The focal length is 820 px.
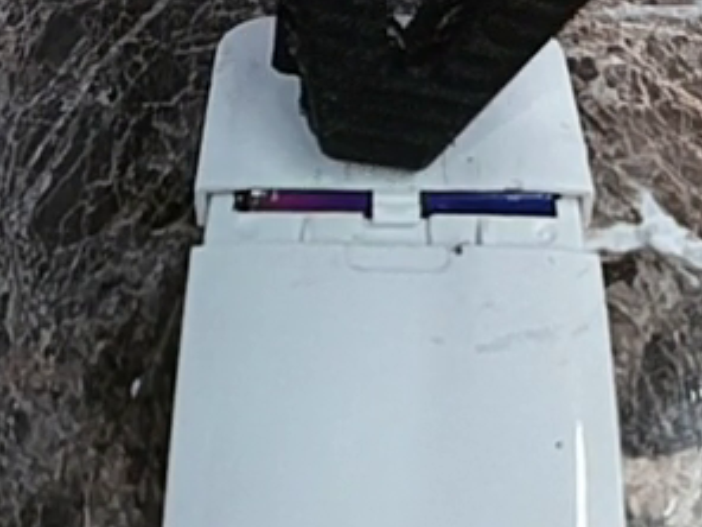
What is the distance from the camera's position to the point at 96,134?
0.134 meters

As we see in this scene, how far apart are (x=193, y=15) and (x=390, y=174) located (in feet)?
0.198

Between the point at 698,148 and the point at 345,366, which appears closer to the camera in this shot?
the point at 345,366

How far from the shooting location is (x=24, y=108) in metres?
0.137

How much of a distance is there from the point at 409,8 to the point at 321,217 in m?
0.057

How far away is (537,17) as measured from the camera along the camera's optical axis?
0.296 ft

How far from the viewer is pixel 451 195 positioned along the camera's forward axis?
0.108m

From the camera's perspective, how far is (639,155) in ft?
0.429

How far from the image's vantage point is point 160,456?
4.32 inches

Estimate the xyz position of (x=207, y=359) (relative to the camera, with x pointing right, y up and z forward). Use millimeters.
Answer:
(-18, -12, 98)

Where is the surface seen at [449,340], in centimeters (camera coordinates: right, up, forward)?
(1.2, -0.9, 9.8)

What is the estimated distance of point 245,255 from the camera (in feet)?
0.343

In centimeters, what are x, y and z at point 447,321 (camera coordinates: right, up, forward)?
(1.2, -0.7, 9.9)

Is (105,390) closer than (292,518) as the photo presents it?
No

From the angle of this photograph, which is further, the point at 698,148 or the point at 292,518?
the point at 698,148

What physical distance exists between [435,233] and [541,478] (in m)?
0.034

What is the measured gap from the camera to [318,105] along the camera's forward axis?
98mm

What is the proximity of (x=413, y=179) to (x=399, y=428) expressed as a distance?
3.4 centimetres

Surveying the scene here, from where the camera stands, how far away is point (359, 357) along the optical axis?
0.320ft

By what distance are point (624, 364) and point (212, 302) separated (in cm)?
6.0
